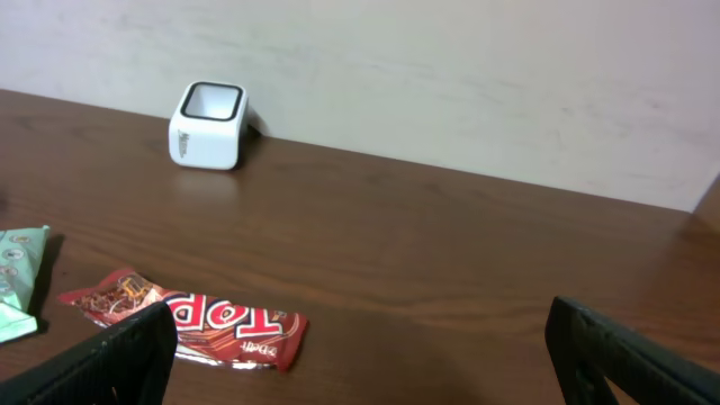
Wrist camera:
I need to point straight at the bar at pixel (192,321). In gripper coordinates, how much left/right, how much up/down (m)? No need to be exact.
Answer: 0.12 meters to the left / 0.12 meters down
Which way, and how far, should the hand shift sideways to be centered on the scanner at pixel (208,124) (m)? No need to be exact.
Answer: 0.19 meters to the left
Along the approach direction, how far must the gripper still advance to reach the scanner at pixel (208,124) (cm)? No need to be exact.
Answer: 38 centimeters
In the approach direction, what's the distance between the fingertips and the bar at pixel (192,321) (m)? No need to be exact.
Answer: 0.13 meters
